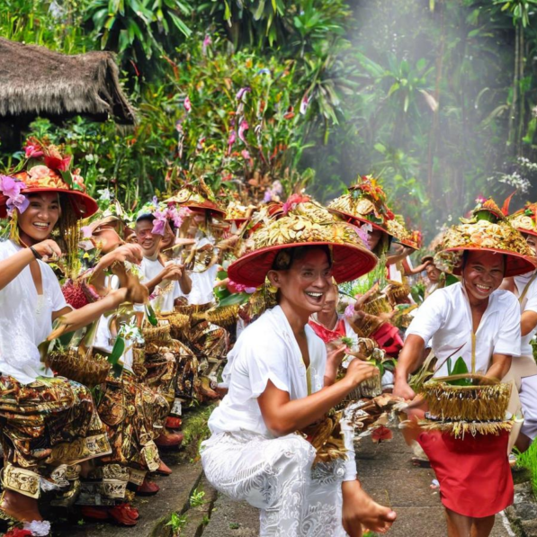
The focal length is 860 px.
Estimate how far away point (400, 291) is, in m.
8.727
